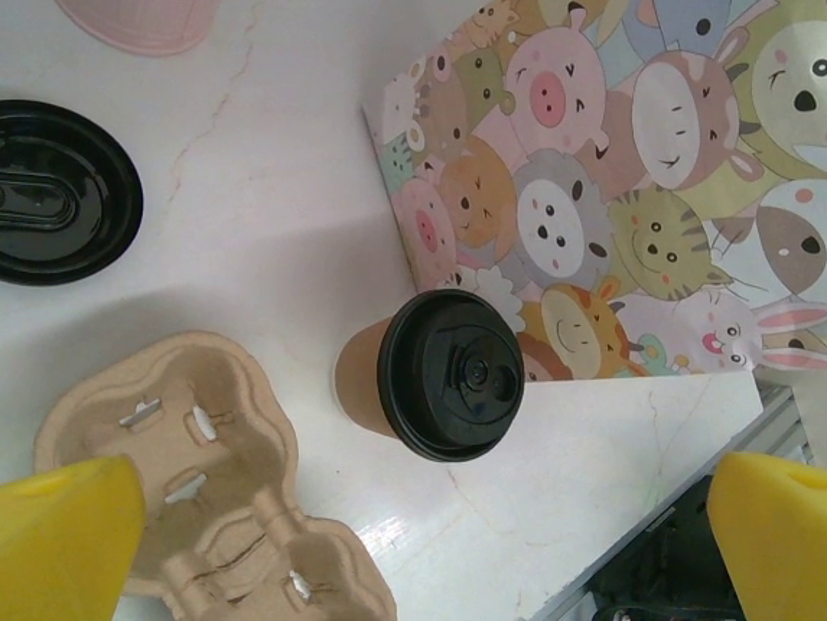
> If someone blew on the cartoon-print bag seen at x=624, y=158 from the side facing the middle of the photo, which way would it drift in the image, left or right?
right
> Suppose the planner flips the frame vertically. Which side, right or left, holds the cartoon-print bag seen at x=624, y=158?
right
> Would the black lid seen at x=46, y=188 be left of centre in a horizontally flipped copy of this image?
no
